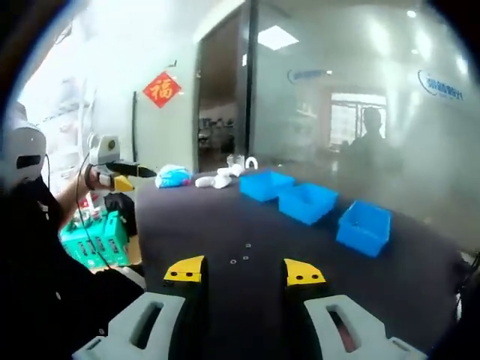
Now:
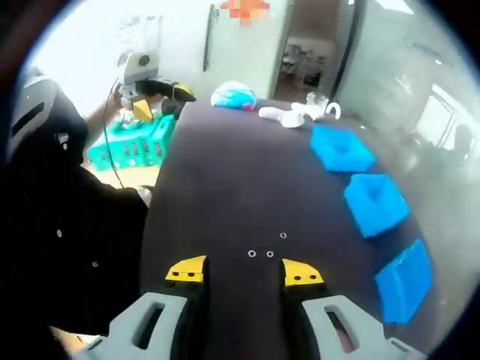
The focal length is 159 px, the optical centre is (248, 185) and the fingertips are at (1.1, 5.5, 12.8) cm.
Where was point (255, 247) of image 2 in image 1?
[234, 256]
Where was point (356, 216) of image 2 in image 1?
[296, 217]
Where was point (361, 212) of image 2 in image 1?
[299, 212]
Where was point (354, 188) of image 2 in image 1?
[286, 200]
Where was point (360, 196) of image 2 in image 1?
[294, 203]
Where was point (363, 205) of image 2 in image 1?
[299, 207]
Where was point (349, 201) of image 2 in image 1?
[286, 211]
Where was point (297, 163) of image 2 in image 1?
[237, 206]
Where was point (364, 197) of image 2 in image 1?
[298, 202]
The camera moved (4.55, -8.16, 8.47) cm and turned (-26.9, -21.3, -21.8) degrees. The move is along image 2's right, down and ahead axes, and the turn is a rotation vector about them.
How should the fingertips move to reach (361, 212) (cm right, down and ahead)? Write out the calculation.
Same point in image 1: (299, 212)
Lens distortion: too large to triangulate
Depth by eye: about 23.4 cm
Right of the camera: about 20.8 cm
Down from the camera: about 5.0 cm
Offset = (right, down, depth) - fingertips = (20.8, 5.0, 23.4) - (1.1, 5.5, 12.8) = (19.7, -0.5, 10.6) cm
Between the fingers? no
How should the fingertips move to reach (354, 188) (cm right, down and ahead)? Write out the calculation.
Same point in image 1: (286, 200)
Lens distortion: significant, but it mostly cancels in the depth
With the camera's turn undone = (286, 200) rotated by (26.9, 21.3, 21.8) degrees = (367, 149)
Shift in y = 149 - 188 = -39 px
Pixels from centre = 149 - 185 = -36 px
Depth = (focal length * move down - pixels from centre * move ahead) / shift = (159 * (-8.16) - (-36) * 8.47) / (-39) = (-1297.44 - (-304.92)) / (-39) = -992.52 / (-39) = 25.4 cm
Right of the camera: about 20.1 cm
Down from the camera: about 0.6 cm
Offset = (right, down, depth) - fingertips = (20.1, 0.6, 25.4) - (1.1, 5.5, 12.8) = (19.0, -4.9, 12.6) cm
Between the fingers? no
